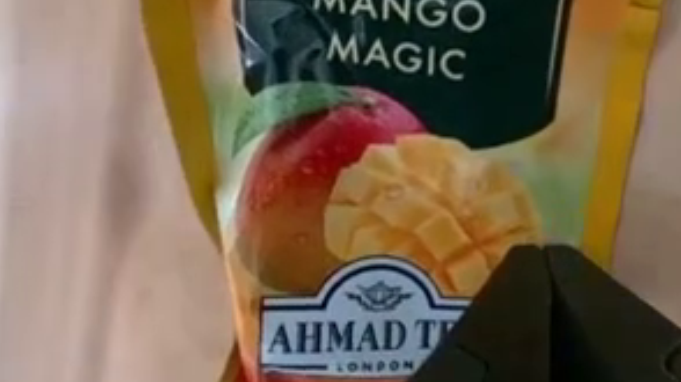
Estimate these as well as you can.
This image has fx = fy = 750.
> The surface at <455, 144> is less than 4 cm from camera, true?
Nope.
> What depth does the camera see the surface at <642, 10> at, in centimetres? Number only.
7.5
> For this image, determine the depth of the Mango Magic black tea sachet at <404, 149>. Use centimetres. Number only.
9.1
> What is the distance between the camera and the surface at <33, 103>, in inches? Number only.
4.4
